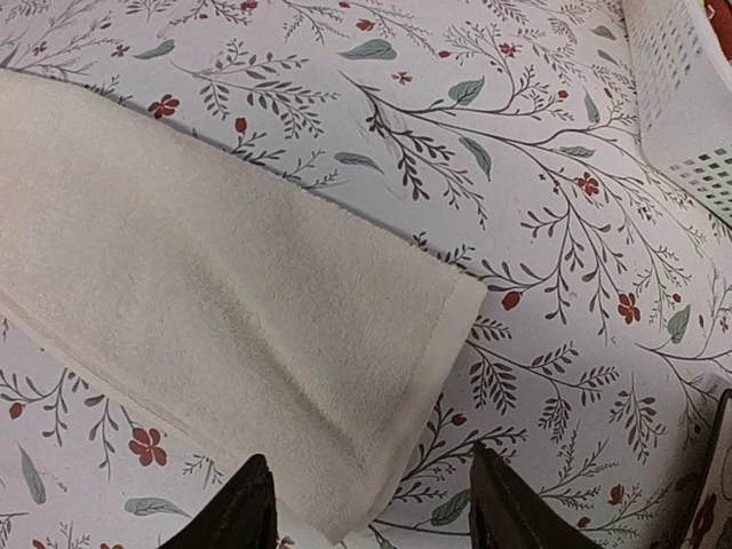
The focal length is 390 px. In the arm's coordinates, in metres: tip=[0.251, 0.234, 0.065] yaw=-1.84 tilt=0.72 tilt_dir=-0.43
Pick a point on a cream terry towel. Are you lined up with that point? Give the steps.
Cream terry towel: at (220, 297)
Where the gripper would land if it went straight down: (352, 438)
Gap right in the picture ≈ -0.056 m
Gap up in the picture ≈ 0.058 m
Picture right, in the arm's axes = (cos(yaw), sin(yaw)) = (cos(-1.84), sin(-1.84)) = (-0.266, -0.964)
Picture up, in the arm's axes = (-sin(yaw), cos(yaw)) = (0.964, -0.266)
Move = gap right × picture right + gap up × picture up = -0.056 × (-0.266, -0.964) + 0.058 × (0.964, -0.266) = (0.071, 0.039) m
New position = tip + move = (0.251, 0.234) + (0.071, 0.039) = (0.322, 0.273) m
Length of the move = √(0.071² + 0.039²) = 0.081 m
Lined up (within 0.02 m)? 0.081 ≥ 0.02, so no
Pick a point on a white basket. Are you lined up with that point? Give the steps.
White basket: at (682, 69)
Where the gripper would land if it went straight down: (352, 438)
Gap right in the picture ≈ 0.182 m
Gap up in the picture ≈ 0.174 m
Picture right, in the arm's axes = (cos(yaw), sin(yaw)) = (cos(-1.84), sin(-1.84)) = (-0.266, -0.964)
Picture up, in the arm's axes = (-sin(yaw), cos(yaw)) = (0.964, -0.266)
Move = gap right × picture right + gap up × picture up = 0.182 × (-0.266, -0.964) + 0.174 × (0.964, -0.266) = (0.119, -0.222) m
New position = tip + move = (0.251, 0.234) + (0.119, -0.222) = (0.370, 0.012) m
Length of the move = √(0.119² + (-0.222)²) = 0.252 m
Lined up (within 0.02 m)? 0.252 ≥ 0.02, so no
